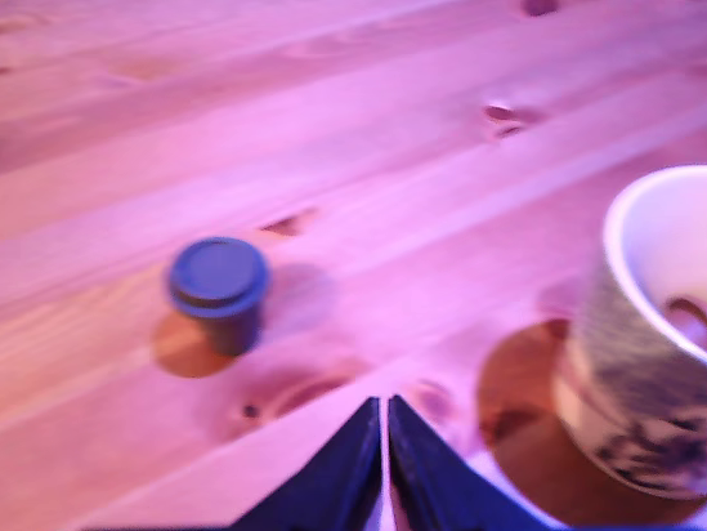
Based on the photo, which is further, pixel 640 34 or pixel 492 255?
pixel 640 34

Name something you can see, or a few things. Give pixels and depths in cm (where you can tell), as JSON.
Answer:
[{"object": "pink circle", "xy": [689, 326]}, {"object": "table", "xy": [97, 128], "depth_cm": 31.8}, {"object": "dark grey-black coffee capsule", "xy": [218, 288], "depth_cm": 19.8}]

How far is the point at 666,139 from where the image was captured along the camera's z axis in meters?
0.32

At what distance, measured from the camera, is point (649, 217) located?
0.19 metres

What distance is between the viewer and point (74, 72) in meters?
0.35

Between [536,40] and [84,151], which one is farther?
[536,40]

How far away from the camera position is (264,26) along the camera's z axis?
390 mm

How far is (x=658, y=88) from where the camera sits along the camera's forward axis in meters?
0.35

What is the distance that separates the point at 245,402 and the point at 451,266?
10.8 centimetres

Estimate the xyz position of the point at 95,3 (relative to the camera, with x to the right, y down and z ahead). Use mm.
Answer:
(-175, -178, 405)

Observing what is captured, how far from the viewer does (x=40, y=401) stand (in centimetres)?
21.4

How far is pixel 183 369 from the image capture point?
223 millimetres

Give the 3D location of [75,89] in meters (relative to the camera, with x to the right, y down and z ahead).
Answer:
(-0.159, -0.101, 0.341)

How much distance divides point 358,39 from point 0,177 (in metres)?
0.22

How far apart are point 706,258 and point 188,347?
193mm

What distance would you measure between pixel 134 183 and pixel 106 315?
8.0cm

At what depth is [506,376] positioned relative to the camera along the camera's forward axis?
223 mm

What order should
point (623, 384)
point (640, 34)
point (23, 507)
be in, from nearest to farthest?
point (623, 384) → point (23, 507) → point (640, 34)
